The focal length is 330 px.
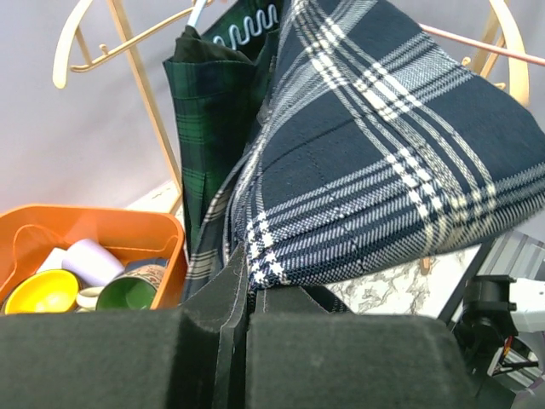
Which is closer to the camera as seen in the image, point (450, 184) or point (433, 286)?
point (450, 184)

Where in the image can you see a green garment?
(209,128)

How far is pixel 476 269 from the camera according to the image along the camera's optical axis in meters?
0.686

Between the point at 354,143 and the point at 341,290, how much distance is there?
1.938 feet

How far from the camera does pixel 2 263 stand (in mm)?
633

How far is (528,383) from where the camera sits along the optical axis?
0.539 m

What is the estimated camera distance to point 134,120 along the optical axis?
0.768 metres

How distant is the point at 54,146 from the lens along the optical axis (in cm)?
66.5

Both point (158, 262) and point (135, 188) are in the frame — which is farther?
point (135, 188)

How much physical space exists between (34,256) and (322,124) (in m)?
0.764

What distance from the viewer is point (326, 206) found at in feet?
0.350

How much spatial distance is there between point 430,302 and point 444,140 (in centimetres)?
62.3

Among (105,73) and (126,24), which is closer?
(126,24)

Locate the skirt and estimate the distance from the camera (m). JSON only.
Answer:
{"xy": [383, 170], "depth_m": 0.107}

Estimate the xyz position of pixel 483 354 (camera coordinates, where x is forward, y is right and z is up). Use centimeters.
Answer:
(55.2, 34.9, -24.5)

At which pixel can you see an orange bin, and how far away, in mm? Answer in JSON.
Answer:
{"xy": [51, 226], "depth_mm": 666}

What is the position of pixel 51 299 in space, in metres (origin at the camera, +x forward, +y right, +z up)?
(0.586, -0.397, -0.161)

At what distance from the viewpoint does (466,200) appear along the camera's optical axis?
97 millimetres

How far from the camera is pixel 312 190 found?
11.2 centimetres

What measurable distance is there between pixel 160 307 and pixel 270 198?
43.1 centimetres
